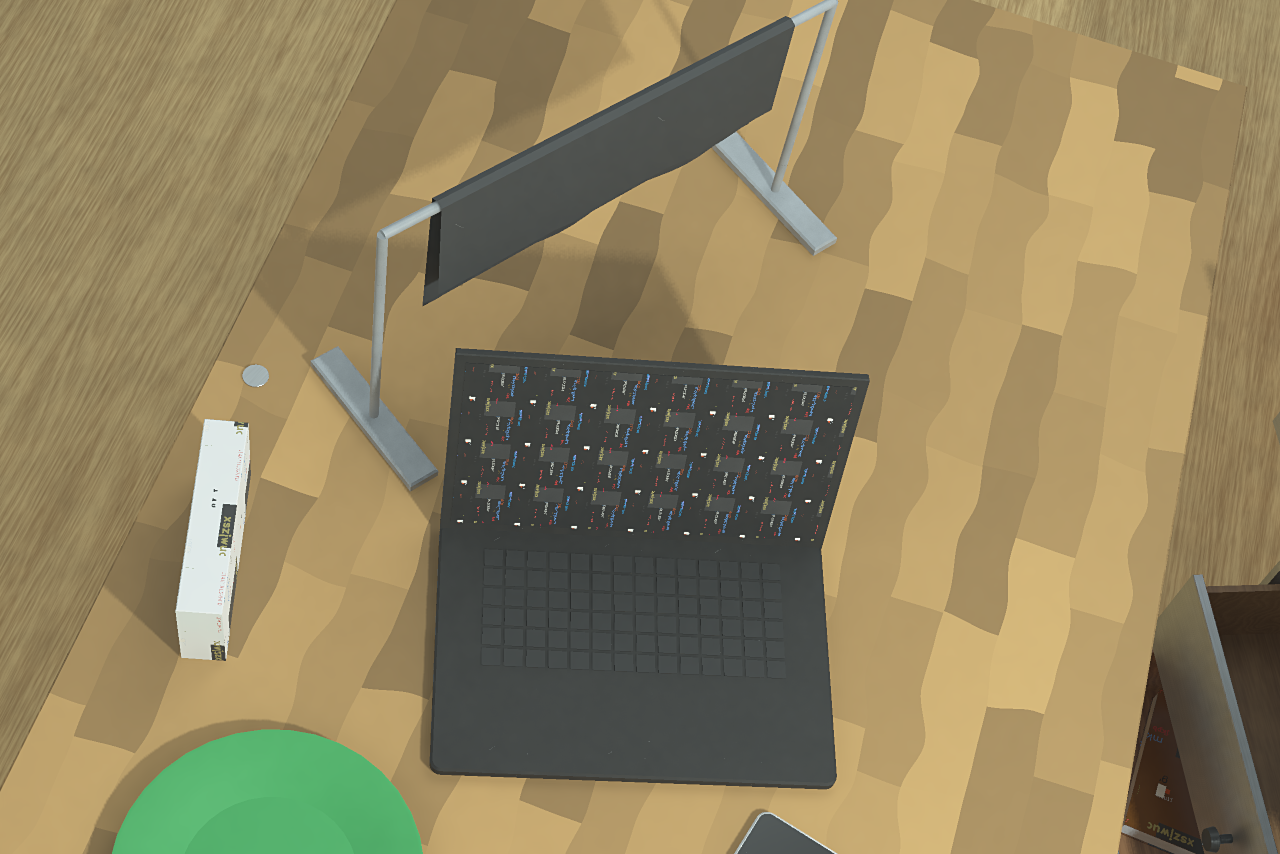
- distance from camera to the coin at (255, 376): 1.86 m
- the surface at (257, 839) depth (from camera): 1.63 m
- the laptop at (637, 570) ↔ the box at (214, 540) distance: 0.37 m
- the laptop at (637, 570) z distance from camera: 1.80 m
